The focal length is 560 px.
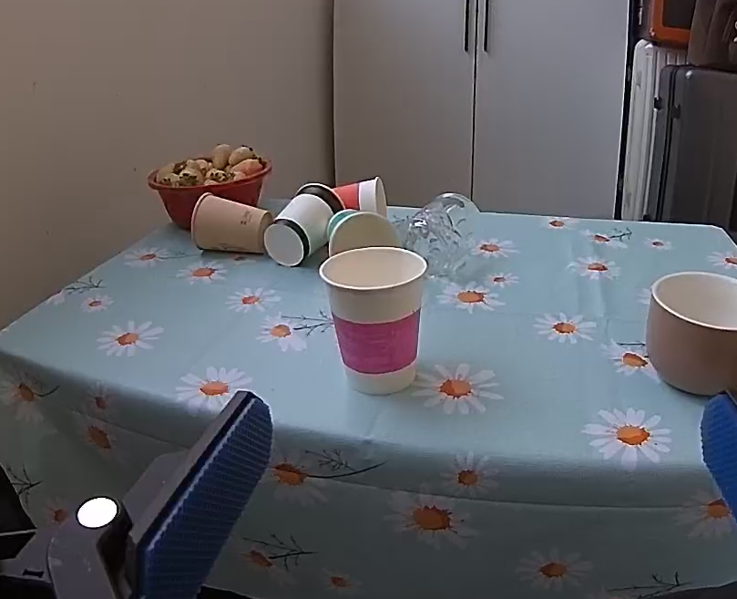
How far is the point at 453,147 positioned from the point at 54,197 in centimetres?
134.6

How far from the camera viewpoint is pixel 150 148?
1095mm

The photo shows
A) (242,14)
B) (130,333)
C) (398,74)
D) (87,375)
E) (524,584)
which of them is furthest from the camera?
(398,74)

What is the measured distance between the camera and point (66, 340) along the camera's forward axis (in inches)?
19.23

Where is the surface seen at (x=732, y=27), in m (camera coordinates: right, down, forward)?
(0.868, -0.663, 1.035)

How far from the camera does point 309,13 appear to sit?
1.655 meters

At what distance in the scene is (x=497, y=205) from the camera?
188.3 cm

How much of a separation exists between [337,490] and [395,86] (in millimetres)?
1671

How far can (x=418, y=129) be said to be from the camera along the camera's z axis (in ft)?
6.085

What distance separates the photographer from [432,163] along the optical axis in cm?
189.3

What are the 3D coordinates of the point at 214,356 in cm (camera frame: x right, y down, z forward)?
(-13.2, 4.9, 46.3)

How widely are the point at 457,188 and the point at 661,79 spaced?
807mm

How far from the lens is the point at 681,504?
1.015ft

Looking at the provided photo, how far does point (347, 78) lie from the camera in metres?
1.853

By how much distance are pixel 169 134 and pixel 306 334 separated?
0.852m

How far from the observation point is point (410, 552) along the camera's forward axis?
395mm

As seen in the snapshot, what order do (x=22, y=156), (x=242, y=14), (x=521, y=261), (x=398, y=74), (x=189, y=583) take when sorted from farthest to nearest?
(x=398, y=74) → (x=242, y=14) → (x=22, y=156) → (x=521, y=261) → (x=189, y=583)

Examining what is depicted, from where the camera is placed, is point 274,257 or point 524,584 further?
point 274,257

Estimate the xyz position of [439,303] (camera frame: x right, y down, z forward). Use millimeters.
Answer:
(68, 4, 534)

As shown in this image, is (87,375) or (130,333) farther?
(130,333)

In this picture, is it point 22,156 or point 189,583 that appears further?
point 22,156

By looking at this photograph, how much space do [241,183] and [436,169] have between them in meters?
1.291

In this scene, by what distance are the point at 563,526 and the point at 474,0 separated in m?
1.698
